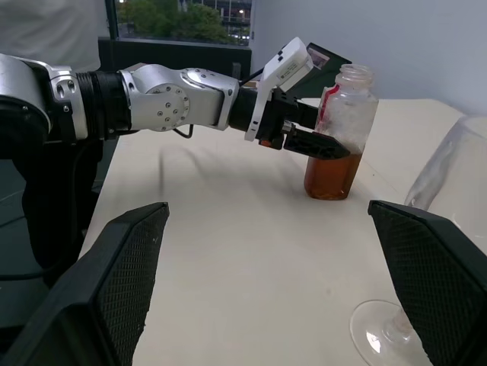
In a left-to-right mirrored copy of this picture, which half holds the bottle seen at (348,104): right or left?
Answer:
Left
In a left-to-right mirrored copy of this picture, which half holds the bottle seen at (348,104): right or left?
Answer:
Left
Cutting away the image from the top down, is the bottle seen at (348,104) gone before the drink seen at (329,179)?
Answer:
Yes
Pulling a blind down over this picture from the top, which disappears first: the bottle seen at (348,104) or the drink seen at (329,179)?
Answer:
The bottle
